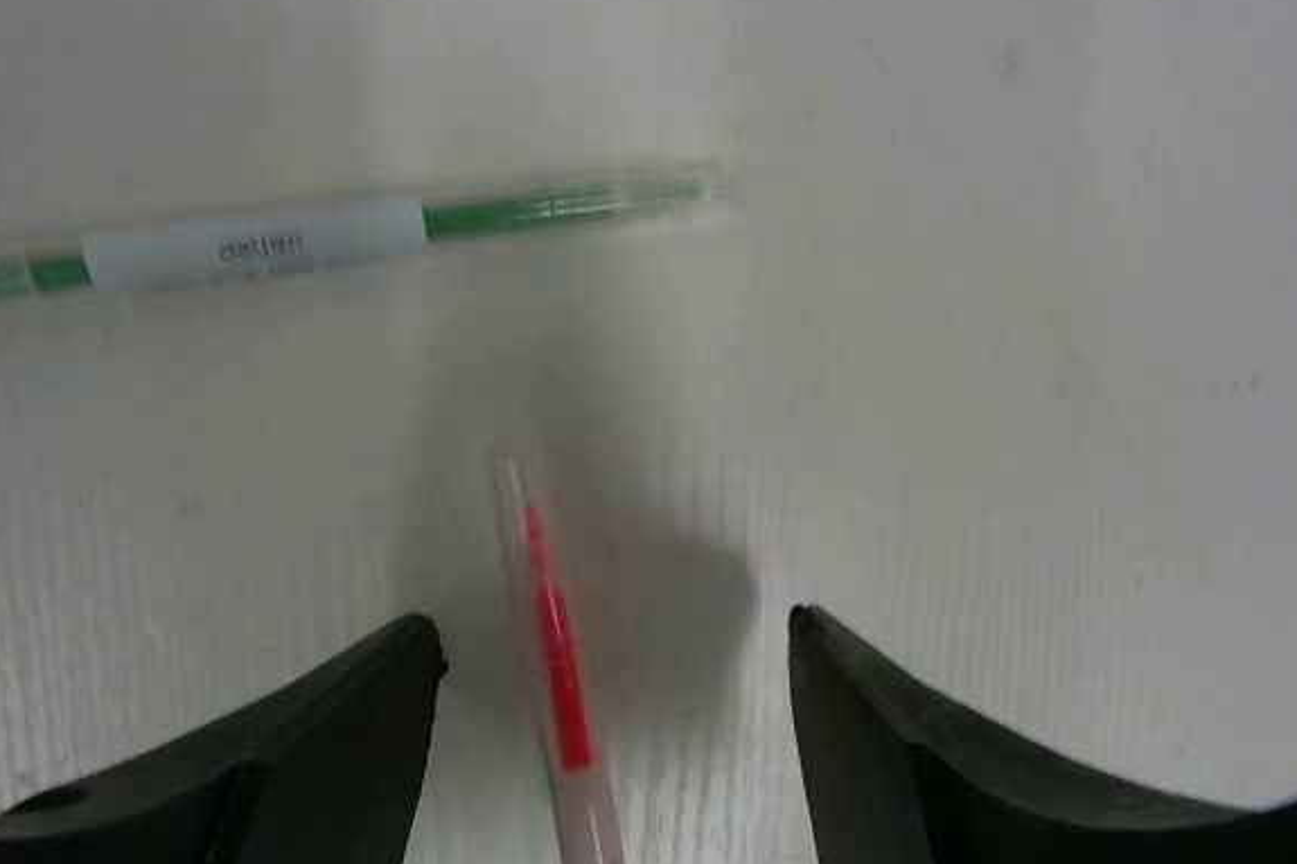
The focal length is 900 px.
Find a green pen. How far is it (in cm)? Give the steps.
Location: (301, 237)
Edges: (314, 203), (323, 270)
Size in the image = √((323 - 314)² + (270 - 203)²) = 68 px
Real size ≈ 1.0 cm
Depth = focal length · real size / size in the image = 900 · 1.0 / 68 = 13.2 cm
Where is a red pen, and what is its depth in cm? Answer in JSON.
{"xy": [585, 813], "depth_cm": 16.0}
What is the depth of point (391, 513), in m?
0.146
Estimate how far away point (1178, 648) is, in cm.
18.6
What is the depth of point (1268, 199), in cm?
17.7
